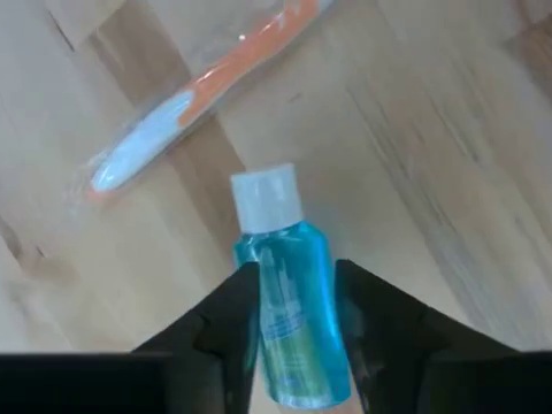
Determine the vector, in centimeters, from the camera's origin to the small blue bottle, with components along x right, y down, z forward.
(0.6, 3.0, 12.1)
